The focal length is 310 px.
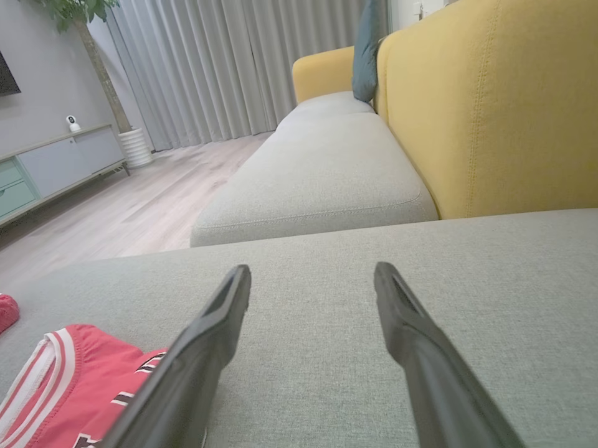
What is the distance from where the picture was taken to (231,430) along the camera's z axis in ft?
0.70

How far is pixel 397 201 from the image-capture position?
625 mm

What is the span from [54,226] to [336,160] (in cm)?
215.4

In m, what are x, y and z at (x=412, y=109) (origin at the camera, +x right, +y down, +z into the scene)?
(0.310, -0.313, 0.857)

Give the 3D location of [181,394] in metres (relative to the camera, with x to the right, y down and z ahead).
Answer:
(-0.024, 0.035, 0.061)

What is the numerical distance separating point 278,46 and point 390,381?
3.82 metres

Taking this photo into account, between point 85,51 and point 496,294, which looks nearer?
point 496,294

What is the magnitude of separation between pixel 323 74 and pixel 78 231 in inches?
85.40

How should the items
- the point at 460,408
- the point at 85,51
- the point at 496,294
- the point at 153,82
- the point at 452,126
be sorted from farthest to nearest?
the point at 153,82
the point at 85,51
the point at 452,126
the point at 496,294
the point at 460,408

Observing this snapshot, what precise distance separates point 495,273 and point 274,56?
372.5cm

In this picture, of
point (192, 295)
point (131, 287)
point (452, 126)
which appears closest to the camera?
point (192, 295)

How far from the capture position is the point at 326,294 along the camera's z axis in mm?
324

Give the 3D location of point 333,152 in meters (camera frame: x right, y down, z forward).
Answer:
(0.102, -0.210, 0.925)

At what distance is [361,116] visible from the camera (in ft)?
4.78

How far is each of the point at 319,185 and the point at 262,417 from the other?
1.803 ft

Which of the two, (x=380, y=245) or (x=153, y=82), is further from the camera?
(x=153, y=82)

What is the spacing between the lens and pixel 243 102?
3.73m

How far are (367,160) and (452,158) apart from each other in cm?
27.4

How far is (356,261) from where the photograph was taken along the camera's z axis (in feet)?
1.22

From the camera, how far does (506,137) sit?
18.73 inches

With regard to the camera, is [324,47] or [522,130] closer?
[522,130]

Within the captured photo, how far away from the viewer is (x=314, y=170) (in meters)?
0.79

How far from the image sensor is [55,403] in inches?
9.09
